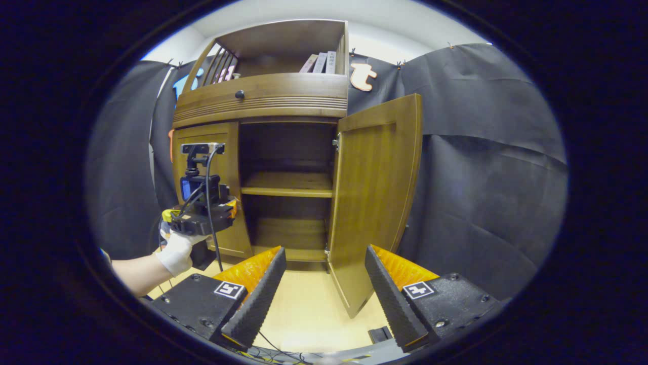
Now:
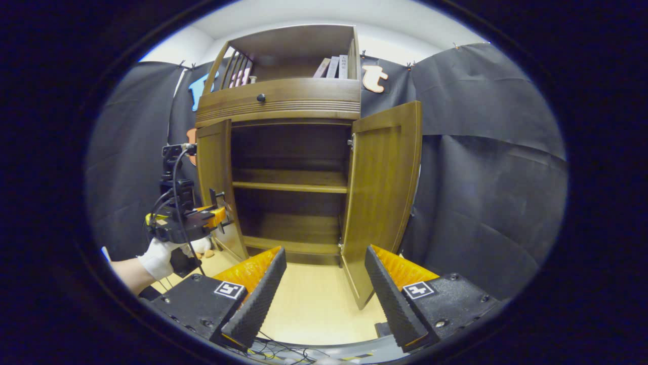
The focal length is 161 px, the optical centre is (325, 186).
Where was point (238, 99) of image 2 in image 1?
[216, 96]
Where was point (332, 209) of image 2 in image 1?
[317, 213]
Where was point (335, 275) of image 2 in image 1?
[323, 281]
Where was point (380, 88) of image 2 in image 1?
[368, 86]
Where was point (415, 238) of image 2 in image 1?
[405, 241]
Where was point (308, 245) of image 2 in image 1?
[292, 251]
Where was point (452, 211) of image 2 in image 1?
[442, 212]
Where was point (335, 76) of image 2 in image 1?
[322, 71]
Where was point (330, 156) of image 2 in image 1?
[312, 157]
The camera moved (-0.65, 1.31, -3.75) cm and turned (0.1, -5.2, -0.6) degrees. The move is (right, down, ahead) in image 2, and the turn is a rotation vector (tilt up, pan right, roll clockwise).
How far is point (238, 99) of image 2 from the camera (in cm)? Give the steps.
Same point in image 1: (216, 96)
Lens distortion: too large to triangulate
Depth ≈ 38.5 cm
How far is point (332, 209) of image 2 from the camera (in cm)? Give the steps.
Same point in image 1: (317, 213)
Lens distortion: small
Corrected for the turn = (317, 213) rotated by (-0.1, 5.2, 0.6) degrees = (331, 213)
Disparity in y = 213 − 209 = 4 px, too small to triangulate
Depth ≈ 90.0 cm
